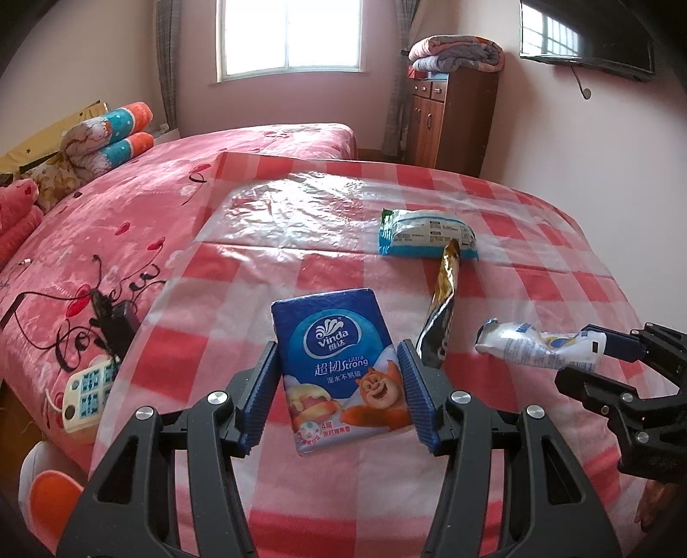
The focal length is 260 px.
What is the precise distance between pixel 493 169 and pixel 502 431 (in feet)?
5.04

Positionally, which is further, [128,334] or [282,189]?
[282,189]

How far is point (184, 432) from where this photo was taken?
2.40 inches

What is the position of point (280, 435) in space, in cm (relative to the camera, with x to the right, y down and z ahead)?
(-3.4, 9.0, 13.1)

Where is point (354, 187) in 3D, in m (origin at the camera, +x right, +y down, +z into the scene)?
(0.021, -0.132, 0.358)

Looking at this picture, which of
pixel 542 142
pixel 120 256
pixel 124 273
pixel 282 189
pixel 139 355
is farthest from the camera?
pixel 542 142

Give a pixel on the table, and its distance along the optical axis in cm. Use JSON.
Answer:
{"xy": [537, 283], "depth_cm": 22.8}

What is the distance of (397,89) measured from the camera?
182.9cm

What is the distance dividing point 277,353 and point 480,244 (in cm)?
26.1

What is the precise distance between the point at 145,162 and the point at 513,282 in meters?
1.63

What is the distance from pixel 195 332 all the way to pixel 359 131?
249.1 centimetres

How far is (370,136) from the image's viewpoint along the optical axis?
2217 mm

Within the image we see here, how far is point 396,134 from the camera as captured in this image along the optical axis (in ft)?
6.91

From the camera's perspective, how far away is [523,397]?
143 millimetres

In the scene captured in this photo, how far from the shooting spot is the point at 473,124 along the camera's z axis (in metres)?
1.15

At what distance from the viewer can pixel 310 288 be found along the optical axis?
0.711 feet

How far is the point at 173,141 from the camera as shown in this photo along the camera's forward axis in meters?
1.39

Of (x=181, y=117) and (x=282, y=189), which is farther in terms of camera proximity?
(x=181, y=117)
